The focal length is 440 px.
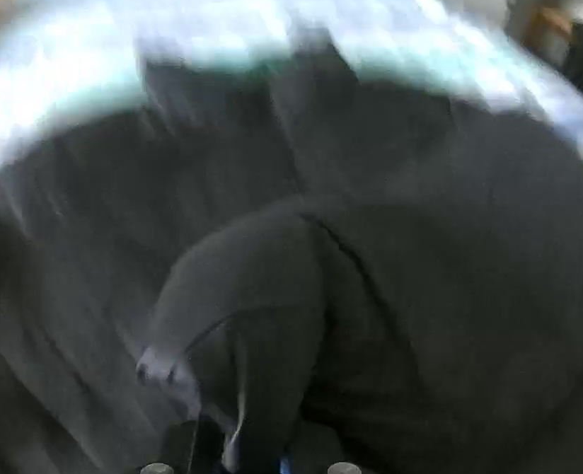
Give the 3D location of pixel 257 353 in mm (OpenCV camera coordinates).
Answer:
(-7, 23, 85)

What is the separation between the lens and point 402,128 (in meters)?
0.362

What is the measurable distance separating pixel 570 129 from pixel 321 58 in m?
0.328

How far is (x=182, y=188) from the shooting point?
0.284 meters

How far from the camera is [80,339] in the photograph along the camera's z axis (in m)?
0.197

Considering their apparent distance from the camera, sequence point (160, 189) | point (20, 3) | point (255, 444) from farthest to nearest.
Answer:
point (20, 3) > point (160, 189) > point (255, 444)

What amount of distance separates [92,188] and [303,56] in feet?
0.822

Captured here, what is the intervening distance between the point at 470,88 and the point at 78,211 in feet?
1.522

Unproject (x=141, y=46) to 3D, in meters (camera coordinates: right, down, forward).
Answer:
(-0.186, -0.250, 0.502)

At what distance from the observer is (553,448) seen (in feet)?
0.517

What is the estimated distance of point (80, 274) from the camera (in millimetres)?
225

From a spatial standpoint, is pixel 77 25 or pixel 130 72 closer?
pixel 130 72

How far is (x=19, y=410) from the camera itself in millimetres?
167

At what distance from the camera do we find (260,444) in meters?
0.081

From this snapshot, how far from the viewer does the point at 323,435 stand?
8.8 centimetres

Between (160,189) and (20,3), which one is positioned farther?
(20,3)

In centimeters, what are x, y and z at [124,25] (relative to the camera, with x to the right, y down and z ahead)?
(-23.3, -31.6, 55.5)

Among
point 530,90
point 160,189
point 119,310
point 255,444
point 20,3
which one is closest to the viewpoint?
point 255,444

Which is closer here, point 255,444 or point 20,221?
point 255,444

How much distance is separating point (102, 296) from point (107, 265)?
2.1 cm

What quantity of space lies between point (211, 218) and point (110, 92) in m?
0.245

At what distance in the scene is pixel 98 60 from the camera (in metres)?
0.468

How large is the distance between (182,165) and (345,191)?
11.5 centimetres
